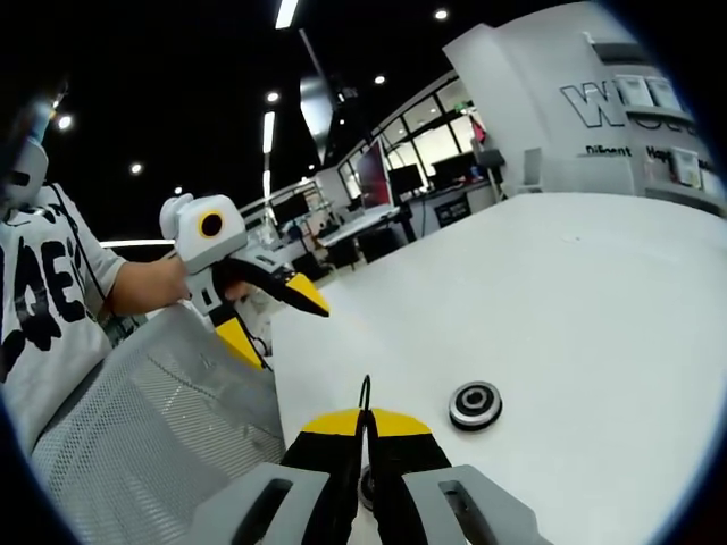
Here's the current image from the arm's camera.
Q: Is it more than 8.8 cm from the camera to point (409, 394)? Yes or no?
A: Yes
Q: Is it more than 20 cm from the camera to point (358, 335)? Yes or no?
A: Yes
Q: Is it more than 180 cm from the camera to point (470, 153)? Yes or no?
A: Yes
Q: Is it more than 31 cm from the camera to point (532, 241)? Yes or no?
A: Yes
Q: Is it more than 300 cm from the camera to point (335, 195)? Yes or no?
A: Yes
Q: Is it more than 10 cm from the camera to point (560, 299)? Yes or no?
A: Yes
